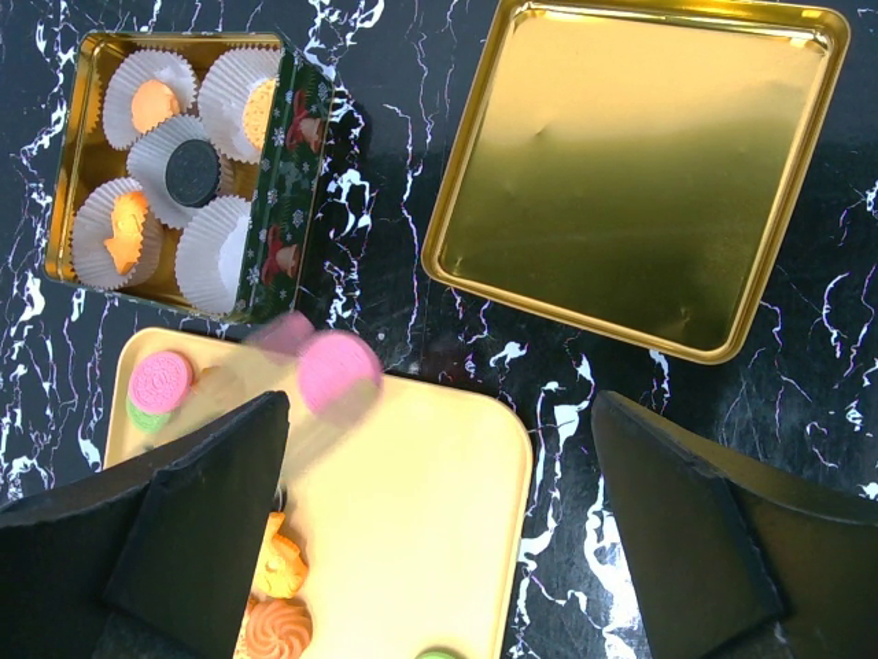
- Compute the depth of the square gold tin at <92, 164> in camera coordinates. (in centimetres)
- 37.2 cm.
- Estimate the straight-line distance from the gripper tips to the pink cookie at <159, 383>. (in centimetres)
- 29.6 cm.
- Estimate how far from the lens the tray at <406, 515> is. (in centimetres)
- 32.2 cm.
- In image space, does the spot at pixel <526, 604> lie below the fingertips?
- Yes.
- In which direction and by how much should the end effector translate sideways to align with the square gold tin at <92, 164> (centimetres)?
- 24.3 cm to the left.
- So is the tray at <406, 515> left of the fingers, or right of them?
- Left.
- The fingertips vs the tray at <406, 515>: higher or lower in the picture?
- Higher.
